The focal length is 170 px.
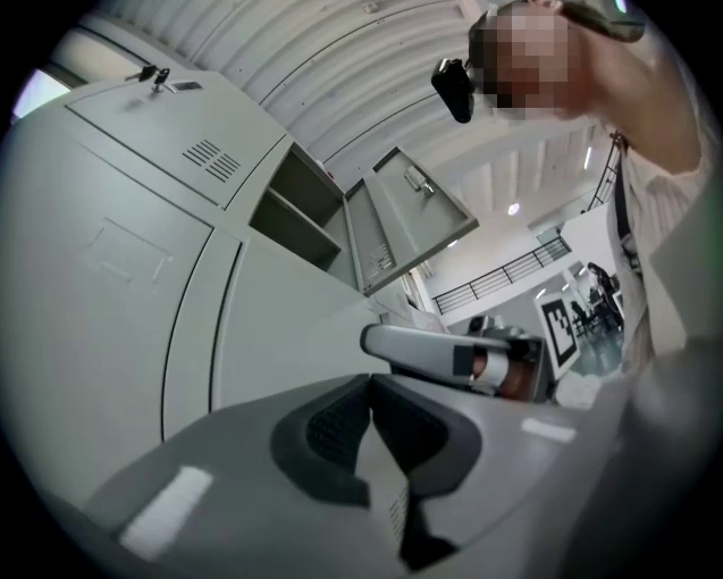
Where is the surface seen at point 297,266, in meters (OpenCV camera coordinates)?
(-0.083, -0.030, 0.214)

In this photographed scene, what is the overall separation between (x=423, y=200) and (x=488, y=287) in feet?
22.055

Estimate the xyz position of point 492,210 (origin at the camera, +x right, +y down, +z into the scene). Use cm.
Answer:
(408.9, -248.8, 430.2)

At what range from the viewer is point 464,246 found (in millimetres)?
5899

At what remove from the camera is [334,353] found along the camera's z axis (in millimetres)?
196

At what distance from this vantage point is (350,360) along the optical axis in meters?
0.213

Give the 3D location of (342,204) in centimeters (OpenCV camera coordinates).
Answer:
(-7.0, -30.5, 57.7)

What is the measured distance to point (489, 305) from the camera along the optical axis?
17.098ft

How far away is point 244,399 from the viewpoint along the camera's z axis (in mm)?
95

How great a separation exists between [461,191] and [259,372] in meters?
5.210

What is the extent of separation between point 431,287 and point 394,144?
589.6 centimetres

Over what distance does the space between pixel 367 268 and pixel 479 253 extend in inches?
275.16

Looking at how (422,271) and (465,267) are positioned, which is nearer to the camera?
(465,267)

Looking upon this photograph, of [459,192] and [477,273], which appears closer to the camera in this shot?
[459,192]

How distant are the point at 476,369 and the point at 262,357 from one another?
0.151 metres

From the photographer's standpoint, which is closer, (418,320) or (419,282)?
(418,320)

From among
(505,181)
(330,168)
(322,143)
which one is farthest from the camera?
(505,181)

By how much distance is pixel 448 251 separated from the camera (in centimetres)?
628.7

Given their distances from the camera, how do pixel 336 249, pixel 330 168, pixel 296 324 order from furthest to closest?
1. pixel 330 168
2. pixel 336 249
3. pixel 296 324

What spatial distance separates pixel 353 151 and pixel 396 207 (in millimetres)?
1387

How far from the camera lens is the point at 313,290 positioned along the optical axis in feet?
0.721

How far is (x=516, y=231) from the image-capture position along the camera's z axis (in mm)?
4733

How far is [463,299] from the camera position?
18.889 ft
